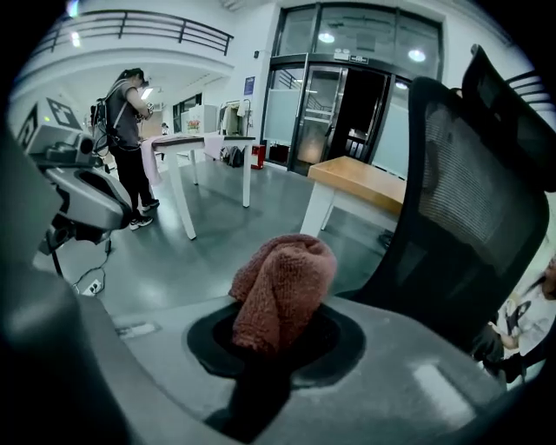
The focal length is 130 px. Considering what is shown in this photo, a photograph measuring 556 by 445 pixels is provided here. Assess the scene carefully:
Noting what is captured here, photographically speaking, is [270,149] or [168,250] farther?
[270,149]

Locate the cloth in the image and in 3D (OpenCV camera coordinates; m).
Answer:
(282, 291), at (0.002, 0.039, 0.073)

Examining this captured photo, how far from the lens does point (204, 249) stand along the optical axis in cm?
92.9

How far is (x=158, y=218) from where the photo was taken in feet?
3.62

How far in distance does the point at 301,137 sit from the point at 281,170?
2.814 ft

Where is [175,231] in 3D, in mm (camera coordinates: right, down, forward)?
(-944, 56, 1011)

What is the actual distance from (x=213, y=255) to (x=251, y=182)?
4.932 ft

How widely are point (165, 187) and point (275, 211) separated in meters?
1.82

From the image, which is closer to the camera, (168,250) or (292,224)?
(168,250)

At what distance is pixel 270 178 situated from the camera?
7.853 ft

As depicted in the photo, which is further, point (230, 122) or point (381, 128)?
point (230, 122)

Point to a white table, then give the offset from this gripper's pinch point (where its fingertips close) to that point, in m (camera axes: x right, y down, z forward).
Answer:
(204,140), offset (-0.467, -0.593, 0.577)

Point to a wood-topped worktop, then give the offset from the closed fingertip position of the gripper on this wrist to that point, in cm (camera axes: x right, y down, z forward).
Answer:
[360,183], offset (16.6, -13.4, 12.0)

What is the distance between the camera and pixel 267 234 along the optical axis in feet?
3.88

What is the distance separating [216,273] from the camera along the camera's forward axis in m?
0.80

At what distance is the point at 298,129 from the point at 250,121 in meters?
1.07

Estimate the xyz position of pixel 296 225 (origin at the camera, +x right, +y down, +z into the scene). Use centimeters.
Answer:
(17.9, 0.2, 134.9)

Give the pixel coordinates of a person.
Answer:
(131, 143)

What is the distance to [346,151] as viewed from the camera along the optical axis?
7.894ft

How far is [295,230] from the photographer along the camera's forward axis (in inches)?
50.42

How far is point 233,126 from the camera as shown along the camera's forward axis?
244.7 centimetres
